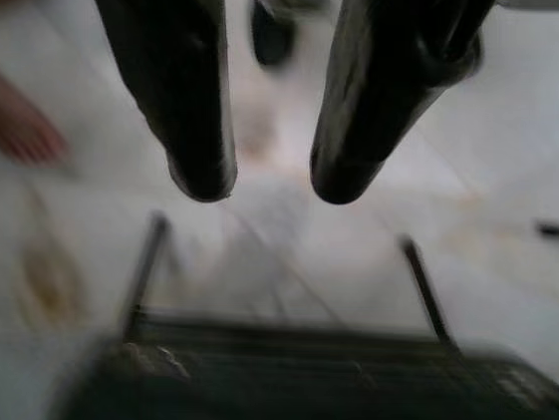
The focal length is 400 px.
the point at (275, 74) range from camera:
638 millimetres
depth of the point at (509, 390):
295 millimetres
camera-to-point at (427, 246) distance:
677 millimetres
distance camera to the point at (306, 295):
690 millimetres
